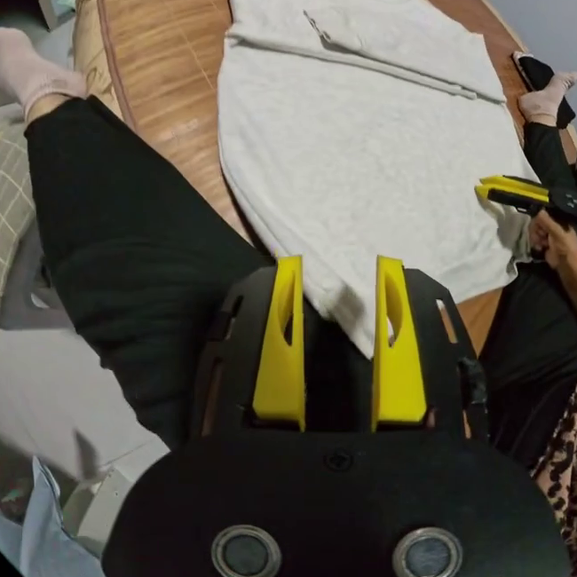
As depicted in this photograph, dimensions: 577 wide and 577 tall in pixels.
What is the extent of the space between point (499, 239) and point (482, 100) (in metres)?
0.391

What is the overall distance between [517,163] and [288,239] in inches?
25.45

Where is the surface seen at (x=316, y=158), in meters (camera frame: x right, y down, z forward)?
(0.033, -0.175, 0.309)

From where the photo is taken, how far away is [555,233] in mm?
265

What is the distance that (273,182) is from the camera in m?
0.293

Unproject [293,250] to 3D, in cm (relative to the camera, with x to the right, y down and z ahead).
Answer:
(0.5, -4.4, 29.0)

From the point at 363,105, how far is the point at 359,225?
212mm

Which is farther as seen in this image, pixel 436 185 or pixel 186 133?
pixel 436 185

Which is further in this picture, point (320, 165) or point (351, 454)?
point (320, 165)

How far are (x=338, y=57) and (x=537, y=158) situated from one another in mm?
618

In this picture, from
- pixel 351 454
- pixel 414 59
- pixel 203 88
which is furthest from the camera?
pixel 414 59

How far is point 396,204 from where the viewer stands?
1.093 ft

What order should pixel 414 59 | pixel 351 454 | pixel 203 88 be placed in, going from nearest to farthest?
1. pixel 351 454
2. pixel 203 88
3. pixel 414 59

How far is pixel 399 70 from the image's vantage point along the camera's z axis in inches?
13.01

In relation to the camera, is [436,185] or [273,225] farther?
[436,185]

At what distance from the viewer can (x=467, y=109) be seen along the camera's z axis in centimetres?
37.8

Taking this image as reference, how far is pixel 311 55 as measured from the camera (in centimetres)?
30.0

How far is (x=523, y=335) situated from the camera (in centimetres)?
34.7

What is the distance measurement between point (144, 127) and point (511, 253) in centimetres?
69.1

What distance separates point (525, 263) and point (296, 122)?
1.815 feet

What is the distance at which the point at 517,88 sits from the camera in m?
0.451

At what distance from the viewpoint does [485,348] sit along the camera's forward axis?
38.8cm

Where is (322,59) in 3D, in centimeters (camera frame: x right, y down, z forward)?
(3.7, -38.2, 30.8)
